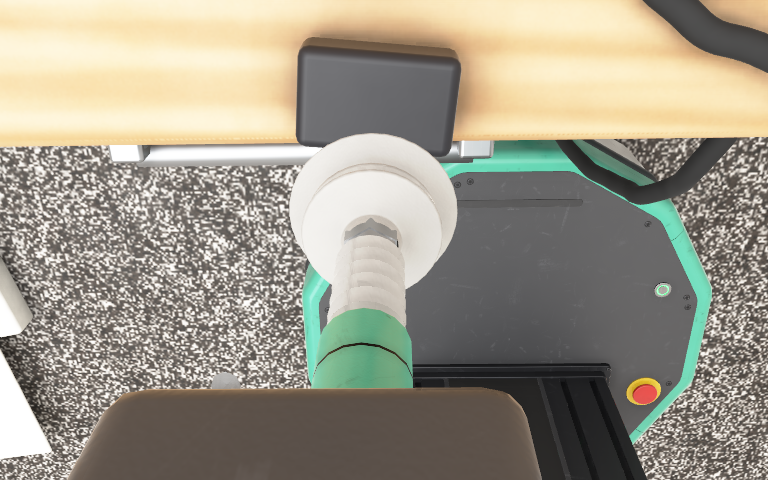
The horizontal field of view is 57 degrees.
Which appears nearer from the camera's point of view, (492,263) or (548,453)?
(548,453)

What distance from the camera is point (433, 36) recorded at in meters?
0.317

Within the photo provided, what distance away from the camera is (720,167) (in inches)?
43.70

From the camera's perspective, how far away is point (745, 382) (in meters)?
1.300

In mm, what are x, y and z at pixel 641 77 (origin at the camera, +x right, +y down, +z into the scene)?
(118, -74, 325)

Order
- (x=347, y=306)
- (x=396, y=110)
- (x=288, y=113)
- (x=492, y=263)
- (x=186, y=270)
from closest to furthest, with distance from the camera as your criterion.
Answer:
(x=347, y=306)
(x=396, y=110)
(x=288, y=113)
(x=492, y=263)
(x=186, y=270)

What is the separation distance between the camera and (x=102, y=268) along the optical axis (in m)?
1.204

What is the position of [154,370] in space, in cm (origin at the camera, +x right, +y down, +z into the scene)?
(-42.0, 23.9, 130.1)

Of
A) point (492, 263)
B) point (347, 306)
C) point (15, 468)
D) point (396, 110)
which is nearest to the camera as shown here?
point (347, 306)

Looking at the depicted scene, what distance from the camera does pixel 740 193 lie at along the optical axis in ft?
3.706

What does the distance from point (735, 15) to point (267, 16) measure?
0.675ft

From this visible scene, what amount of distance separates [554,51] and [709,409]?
1210 mm

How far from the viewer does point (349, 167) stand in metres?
0.176

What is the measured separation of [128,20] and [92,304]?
1.024 m

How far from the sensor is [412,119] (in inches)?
12.13

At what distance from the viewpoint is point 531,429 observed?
878mm

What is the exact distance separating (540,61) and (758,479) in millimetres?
1394

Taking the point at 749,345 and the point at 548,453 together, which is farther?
the point at 749,345

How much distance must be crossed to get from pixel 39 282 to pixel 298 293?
1.454 ft

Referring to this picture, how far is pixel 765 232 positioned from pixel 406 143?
1158mm

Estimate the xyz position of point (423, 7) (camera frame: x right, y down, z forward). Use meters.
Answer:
(0.017, -0.102, 0.312)

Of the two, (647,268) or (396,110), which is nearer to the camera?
(396,110)

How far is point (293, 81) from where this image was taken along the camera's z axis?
0.327 metres
